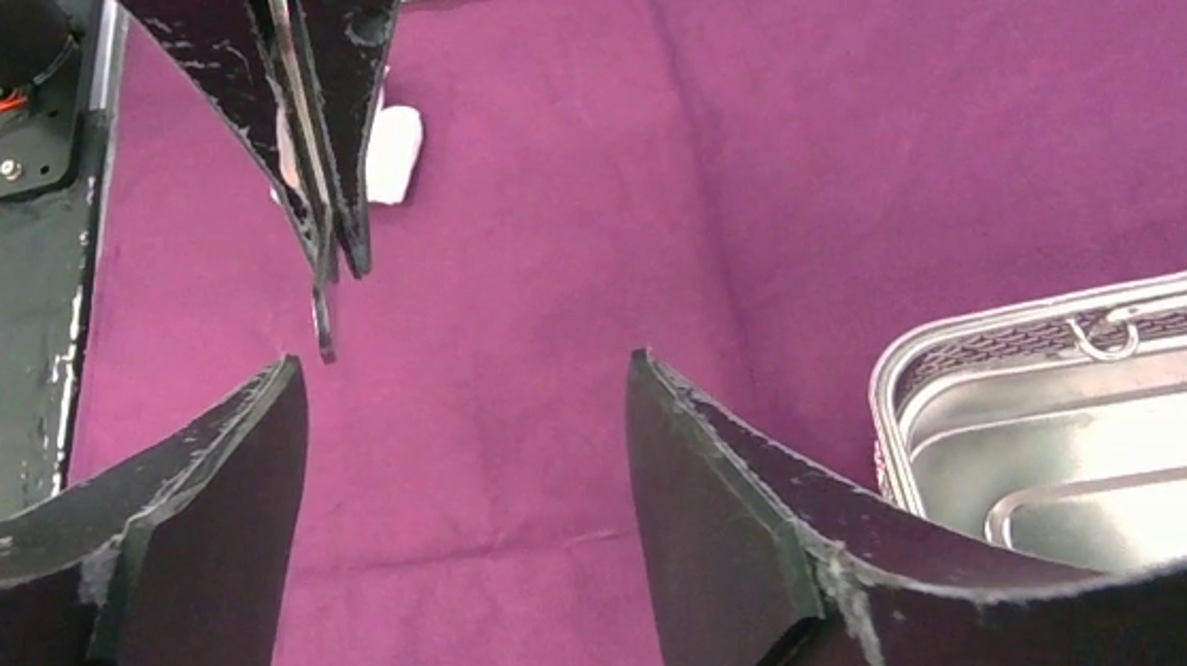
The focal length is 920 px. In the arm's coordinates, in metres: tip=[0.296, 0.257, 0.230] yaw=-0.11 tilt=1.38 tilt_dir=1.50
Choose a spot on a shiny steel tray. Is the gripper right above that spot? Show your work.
Shiny steel tray: at (1132, 422)
Where the gripper would land: (604, 594)
Offset right in the picture: about 0.186 m
Offset up in the picture: about 0.047 m
Picture right, in the arm's axes = (cos(yaw), sin(yaw)) = (cos(-0.11), sin(-0.11)) = (0.994, -0.110)
Picture up, in the arm's axes = (-sin(yaw), cos(yaw)) = (0.110, 0.994)
Move = offset right * picture right + offset up * picture up = 0.186 * (0.994, -0.110) + 0.047 * (0.110, 0.994) = (0.190, 0.026) m
Goal = tip + move = (0.296, 0.257) + (0.190, 0.026) = (0.486, 0.283) m
Distance to move = sqrt(0.190^2 + 0.026^2) = 0.192 m
Lined up (within 0.02 m)? 0.192 >= 0.02, so no
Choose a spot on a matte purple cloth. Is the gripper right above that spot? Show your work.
Matte purple cloth: at (907, 58)
Where the gripper would land: (604, 594)
Offset right in the picture: about 0.151 m
Offset up in the picture: about 0.221 m
Picture right, in the arm's axes = (cos(yaw), sin(yaw)) = (cos(-0.11), sin(-0.11)) = (0.994, -0.110)
Picture up, in the arm's axes = (-sin(yaw), cos(yaw)) = (0.110, 0.994)
Move = offset right * picture right + offset up * picture up = 0.151 * (0.994, -0.110) + 0.221 * (0.110, 0.994) = (0.174, 0.203) m
Goal = tip + move = (0.296, 0.257) + (0.174, 0.203) = (0.470, 0.460) m
Distance to move = sqrt(0.174^2 + 0.203^2) = 0.267 m
Lined up (within 0.02 m)? 0.267 >= 0.02, so no
